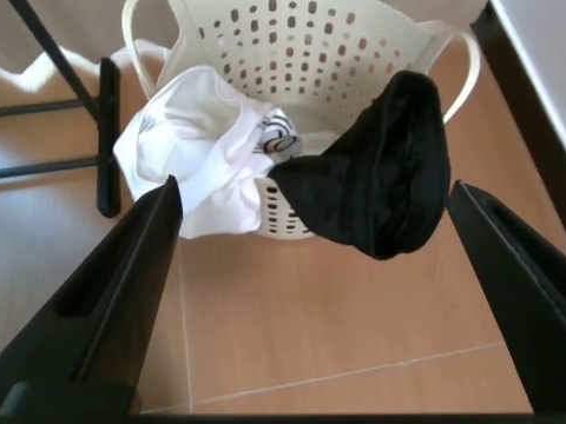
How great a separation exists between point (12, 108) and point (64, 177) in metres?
0.216

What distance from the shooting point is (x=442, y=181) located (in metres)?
0.443

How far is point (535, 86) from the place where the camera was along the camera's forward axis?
843mm

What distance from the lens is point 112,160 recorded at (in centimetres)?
82.4

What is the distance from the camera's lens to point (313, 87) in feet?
2.675

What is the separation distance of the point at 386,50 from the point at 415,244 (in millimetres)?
358

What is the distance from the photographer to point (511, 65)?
35.65 inches

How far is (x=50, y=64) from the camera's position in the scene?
94.8 centimetres

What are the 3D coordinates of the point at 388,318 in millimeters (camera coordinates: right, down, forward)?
(206, 208, 743)

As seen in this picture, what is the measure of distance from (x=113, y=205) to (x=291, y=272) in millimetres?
390

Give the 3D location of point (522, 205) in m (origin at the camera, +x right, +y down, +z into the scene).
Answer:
(0.536, -0.014, 0.842)

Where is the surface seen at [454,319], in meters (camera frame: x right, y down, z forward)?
(0.338, 0.212, 0.746)

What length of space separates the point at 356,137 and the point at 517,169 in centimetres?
59.8

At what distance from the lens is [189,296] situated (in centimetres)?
74.6

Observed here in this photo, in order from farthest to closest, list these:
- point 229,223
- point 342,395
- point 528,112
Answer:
point 528,112 > point 342,395 > point 229,223

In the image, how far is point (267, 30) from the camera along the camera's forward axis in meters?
0.692

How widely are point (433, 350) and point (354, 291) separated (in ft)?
0.599

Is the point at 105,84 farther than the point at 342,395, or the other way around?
the point at 105,84

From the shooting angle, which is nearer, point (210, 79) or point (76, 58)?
point (210, 79)

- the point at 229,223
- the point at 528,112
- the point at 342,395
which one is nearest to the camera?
the point at 229,223

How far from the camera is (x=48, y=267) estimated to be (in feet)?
2.493

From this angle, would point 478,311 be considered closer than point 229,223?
No

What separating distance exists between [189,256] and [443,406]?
21.81 inches
